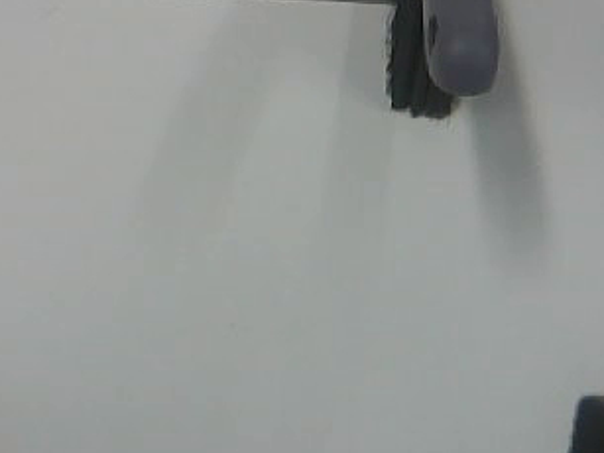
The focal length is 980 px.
Q: Report the depth value at pixel <351, 44>.
A: 61.3 centimeters.
Q: Report the depth value at pixel <408, 178>.
A: 53.0 centimeters.
Q: Report the depth value at pixel <520, 62>.
A: 59.9 centimeters.
Q: Report the depth value at pixel <603, 337>.
A: 45.6 centimeters.
